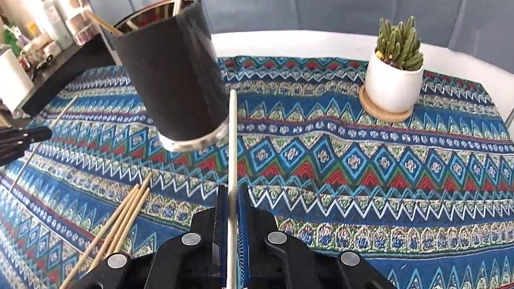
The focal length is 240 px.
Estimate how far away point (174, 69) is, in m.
0.224
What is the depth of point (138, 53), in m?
0.207
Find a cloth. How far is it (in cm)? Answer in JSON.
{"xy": [413, 206], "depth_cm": 17.5}
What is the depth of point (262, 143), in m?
0.277
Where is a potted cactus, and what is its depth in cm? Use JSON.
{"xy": [394, 74], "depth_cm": 21.0}
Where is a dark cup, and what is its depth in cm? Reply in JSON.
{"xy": [168, 58], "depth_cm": 21.4}
